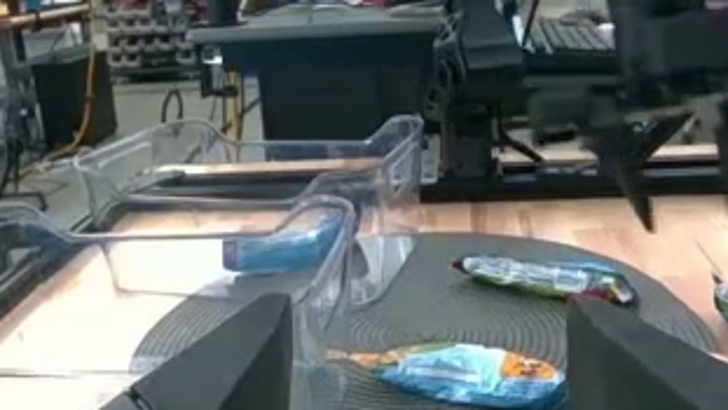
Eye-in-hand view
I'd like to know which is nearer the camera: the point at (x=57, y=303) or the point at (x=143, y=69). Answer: The point at (x=57, y=303) is in front.
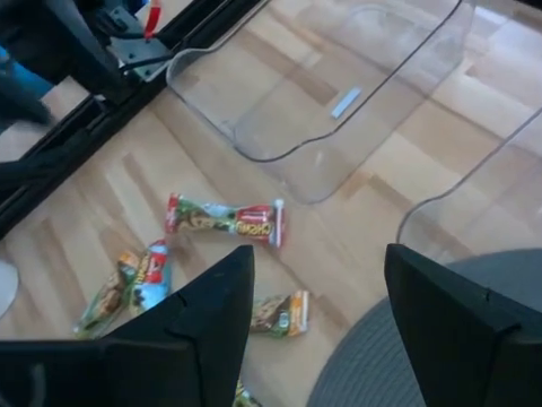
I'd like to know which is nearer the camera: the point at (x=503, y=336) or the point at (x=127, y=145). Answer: The point at (x=503, y=336) is in front.
